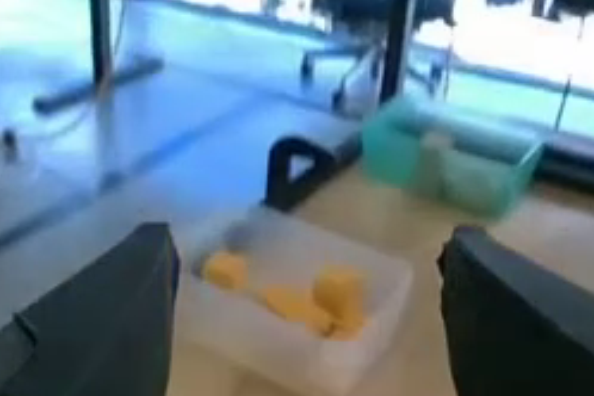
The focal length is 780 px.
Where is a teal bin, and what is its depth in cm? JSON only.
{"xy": [449, 153], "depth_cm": 86.0}
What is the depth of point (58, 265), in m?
2.349
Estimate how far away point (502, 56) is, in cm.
345.8
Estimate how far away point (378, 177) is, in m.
0.922
